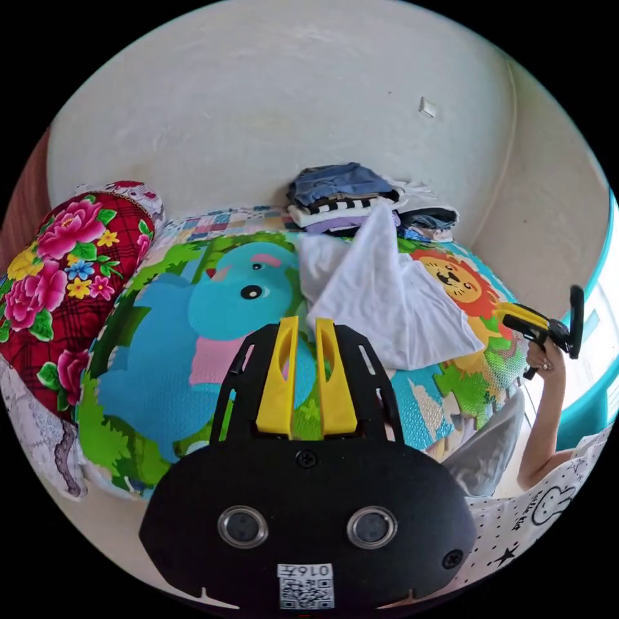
Question: the depth at the point at 158,377? Report lengths in m. Digits only.
Answer: 0.215

Question: Is the point at 436,200 further back in the scene than the point at 162,407? (Y/N)
Answer: Y.

Question: For this image, determine the depth of the point at 166,329. Report lengths in m. Digits only.
Answer: 0.274

Question: How much distance separates the camera from the point at 255,310? Report lengths in m. Digits only.
Answer: 0.329

Question: how far away is the point at 187,423 from the camera in this shot
Report lengths in m. Digits only.
Answer: 0.185

Question: For this image, determine the depth of the point at 407,168. Report lengths in m. Digits only.
Answer: 0.666

